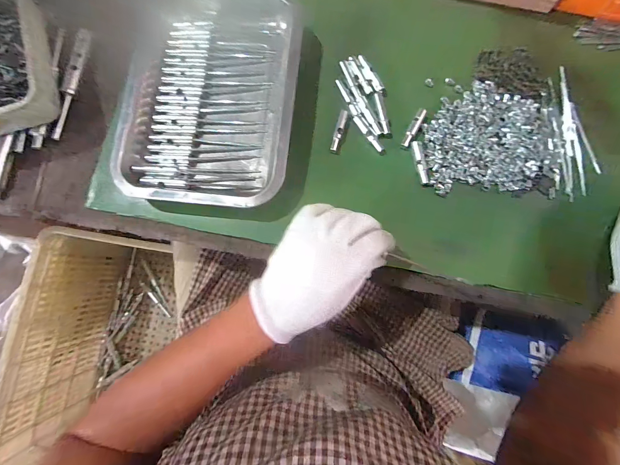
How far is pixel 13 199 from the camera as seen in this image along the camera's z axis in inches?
13.57

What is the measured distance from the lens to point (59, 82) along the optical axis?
1.155 feet

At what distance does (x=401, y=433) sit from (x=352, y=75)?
37.6cm

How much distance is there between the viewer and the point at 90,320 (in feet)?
2.72

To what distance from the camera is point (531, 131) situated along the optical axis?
34.1cm

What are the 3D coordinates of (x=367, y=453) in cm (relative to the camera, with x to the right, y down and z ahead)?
(4.3, 16.4, 21.6)

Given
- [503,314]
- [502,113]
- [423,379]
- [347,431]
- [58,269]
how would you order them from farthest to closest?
[58,269], [503,314], [423,379], [502,113], [347,431]

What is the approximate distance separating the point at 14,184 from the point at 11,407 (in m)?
0.59

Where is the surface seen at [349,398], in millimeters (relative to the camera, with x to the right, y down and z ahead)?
(39, 165, 291)

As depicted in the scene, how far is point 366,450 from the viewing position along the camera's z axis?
219mm

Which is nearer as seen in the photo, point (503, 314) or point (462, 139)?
point (462, 139)

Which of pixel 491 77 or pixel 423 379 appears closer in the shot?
pixel 491 77

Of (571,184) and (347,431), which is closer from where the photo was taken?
(347,431)

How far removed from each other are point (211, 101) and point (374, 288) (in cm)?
35.5

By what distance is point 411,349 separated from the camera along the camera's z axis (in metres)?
0.44

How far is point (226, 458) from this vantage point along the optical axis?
0.22m

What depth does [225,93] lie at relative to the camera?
35.3 cm

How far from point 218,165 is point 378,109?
200 mm

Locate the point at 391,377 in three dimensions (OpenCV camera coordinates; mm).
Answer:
(112, 200, 403)

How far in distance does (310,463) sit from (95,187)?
1.153ft

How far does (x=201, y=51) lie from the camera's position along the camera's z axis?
35.6cm

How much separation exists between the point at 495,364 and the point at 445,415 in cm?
16.0

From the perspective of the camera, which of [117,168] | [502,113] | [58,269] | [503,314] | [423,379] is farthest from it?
[58,269]
